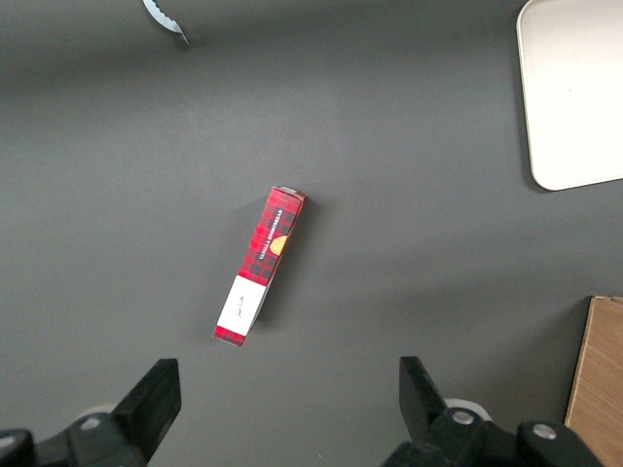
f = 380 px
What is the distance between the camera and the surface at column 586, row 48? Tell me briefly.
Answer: 52.3 cm from the camera.
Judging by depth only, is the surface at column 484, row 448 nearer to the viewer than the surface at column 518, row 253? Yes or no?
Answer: yes
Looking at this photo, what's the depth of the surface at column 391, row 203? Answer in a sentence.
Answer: Its depth is about 56.0 cm.
